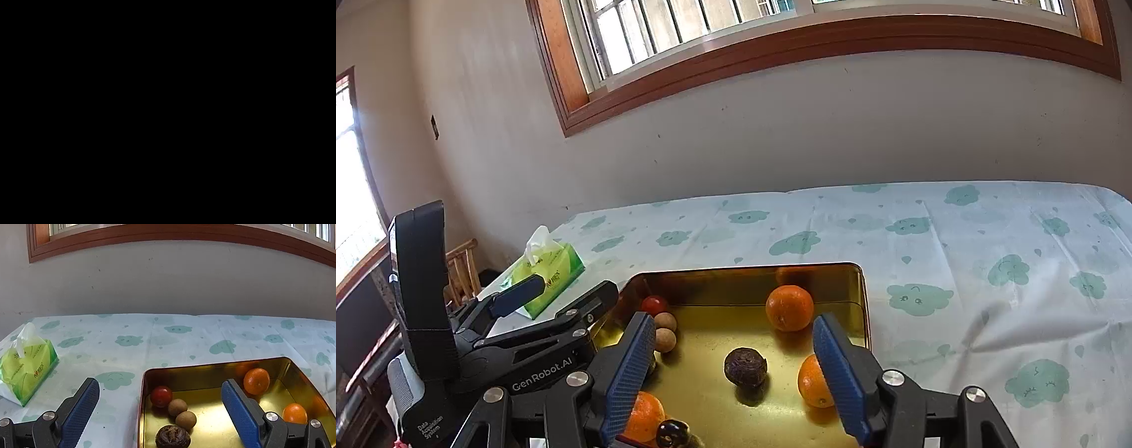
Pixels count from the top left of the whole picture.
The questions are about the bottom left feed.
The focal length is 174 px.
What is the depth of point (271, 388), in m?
0.235
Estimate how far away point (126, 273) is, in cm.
58.4
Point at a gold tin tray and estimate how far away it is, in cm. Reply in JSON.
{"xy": [215, 366], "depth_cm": 23.1}
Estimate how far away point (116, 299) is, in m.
0.633
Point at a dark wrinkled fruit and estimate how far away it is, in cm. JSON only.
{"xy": [172, 439], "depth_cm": 15.9}
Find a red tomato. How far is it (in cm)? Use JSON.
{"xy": [161, 396], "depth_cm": 21.4}
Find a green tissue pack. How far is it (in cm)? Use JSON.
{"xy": [25, 368], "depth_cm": 22.3}
